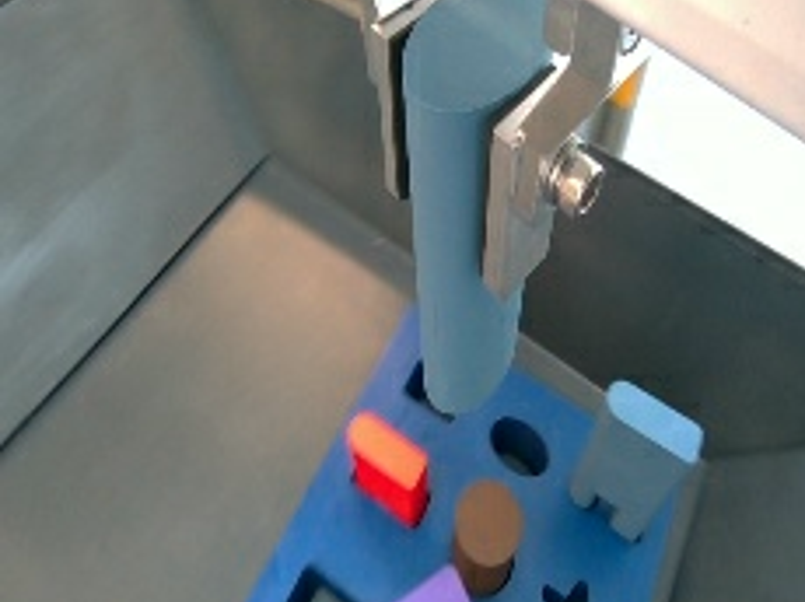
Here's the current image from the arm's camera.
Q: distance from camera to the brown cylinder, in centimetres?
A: About 32.9 centimetres from the camera.
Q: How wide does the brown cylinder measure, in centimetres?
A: Around 3.7 centimetres, I'd say.
